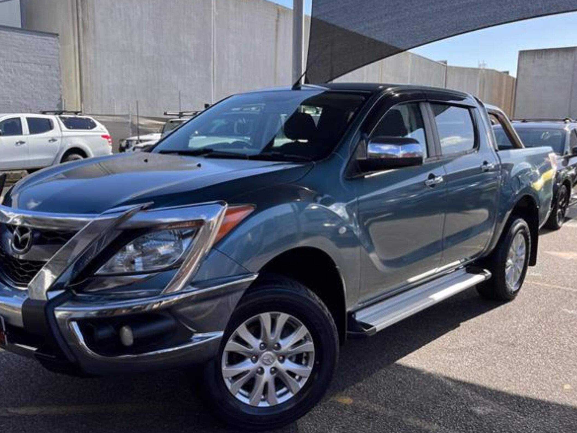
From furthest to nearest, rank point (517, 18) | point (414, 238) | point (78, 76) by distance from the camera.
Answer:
point (78, 76)
point (517, 18)
point (414, 238)

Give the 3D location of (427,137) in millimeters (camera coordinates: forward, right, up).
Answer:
(4520, 1052, 598)

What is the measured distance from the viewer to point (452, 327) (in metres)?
4.99

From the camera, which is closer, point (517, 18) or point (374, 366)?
point (374, 366)

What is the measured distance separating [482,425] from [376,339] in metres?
1.40

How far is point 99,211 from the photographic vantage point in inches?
108

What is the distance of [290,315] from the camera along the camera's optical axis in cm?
315

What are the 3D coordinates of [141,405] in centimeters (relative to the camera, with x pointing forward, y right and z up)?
(339, -88, -113)

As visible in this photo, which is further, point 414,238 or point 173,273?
point 414,238

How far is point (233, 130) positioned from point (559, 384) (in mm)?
2819

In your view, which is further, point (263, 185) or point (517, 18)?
point (517, 18)

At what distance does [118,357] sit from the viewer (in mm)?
2586

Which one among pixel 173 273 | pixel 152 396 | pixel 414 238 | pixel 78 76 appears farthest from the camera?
pixel 78 76

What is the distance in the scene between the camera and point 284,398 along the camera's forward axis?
3172mm

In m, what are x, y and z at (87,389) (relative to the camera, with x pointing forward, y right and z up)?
(3.57, -1.27, -1.09)

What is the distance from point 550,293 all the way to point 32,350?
5180 mm

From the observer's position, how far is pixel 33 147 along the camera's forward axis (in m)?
15.4

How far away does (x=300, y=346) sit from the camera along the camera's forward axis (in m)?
3.20

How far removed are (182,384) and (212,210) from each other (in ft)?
4.82

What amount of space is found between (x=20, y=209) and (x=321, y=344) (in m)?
1.78

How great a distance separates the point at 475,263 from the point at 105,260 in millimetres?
3821

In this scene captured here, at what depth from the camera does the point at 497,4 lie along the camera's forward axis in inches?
317

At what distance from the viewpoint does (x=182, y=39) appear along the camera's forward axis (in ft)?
84.3
